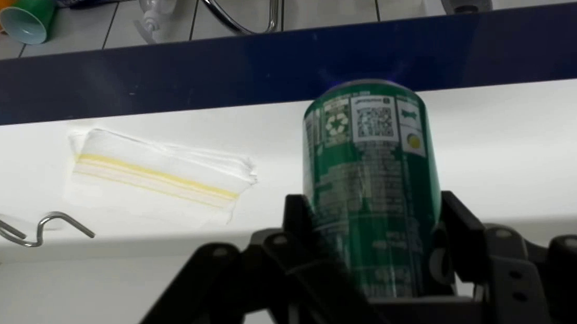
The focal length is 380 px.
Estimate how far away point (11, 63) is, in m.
0.326
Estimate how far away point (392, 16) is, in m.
0.791
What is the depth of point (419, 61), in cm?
27.1
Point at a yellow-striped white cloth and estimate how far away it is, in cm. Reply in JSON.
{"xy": [178, 184], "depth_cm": 36.8}
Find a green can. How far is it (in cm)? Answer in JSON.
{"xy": [372, 194], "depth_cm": 13.5}
